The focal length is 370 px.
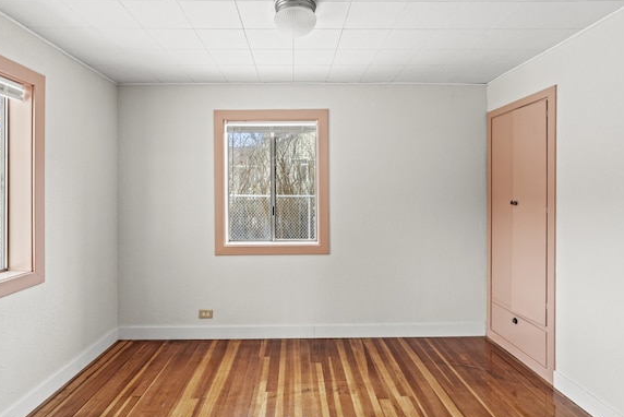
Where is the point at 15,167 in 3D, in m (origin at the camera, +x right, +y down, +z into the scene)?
(-1.95, -0.27, 2.37)

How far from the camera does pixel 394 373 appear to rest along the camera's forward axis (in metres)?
2.96

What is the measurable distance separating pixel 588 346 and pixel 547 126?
1.56 meters

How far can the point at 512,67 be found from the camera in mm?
3223

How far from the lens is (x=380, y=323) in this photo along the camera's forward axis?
12.2 ft

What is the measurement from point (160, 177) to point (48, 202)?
44.0 inches

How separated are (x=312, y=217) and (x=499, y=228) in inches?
69.1

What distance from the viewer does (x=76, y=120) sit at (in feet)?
9.50

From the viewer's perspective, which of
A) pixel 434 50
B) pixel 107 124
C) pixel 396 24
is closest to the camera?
pixel 396 24

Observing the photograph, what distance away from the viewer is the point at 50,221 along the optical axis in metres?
2.59

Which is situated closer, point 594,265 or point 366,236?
point 594,265

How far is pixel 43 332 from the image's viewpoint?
249 centimetres

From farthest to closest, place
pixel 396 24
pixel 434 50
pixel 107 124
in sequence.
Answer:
pixel 107 124
pixel 434 50
pixel 396 24

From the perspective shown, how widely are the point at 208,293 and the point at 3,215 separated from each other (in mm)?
1799

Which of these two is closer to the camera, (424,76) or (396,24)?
(396,24)

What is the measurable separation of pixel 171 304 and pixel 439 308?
2.63 m

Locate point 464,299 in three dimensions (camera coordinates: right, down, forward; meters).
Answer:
(1.50, 0.90, 3.74)

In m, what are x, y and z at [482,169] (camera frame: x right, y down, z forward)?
(1.67, -0.38, 3.71)

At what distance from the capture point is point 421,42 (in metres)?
2.66

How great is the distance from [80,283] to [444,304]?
3299mm

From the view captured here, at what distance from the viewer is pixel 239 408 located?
8.06 feet

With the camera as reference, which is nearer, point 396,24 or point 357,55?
point 396,24

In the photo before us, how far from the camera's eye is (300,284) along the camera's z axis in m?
3.68
